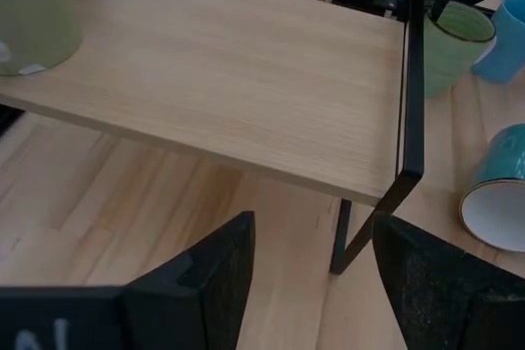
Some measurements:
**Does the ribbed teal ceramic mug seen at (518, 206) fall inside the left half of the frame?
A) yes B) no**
B)

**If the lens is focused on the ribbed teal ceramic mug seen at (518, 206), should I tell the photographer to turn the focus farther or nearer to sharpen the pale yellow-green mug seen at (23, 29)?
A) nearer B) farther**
A)

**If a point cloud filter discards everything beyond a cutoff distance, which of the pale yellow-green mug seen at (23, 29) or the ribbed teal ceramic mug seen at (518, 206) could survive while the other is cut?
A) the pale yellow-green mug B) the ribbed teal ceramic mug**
A)

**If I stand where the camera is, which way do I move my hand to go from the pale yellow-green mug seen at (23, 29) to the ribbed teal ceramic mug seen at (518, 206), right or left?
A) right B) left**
A)

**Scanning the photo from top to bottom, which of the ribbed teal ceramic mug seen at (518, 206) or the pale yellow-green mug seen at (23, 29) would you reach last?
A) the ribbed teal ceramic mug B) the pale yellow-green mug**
A)

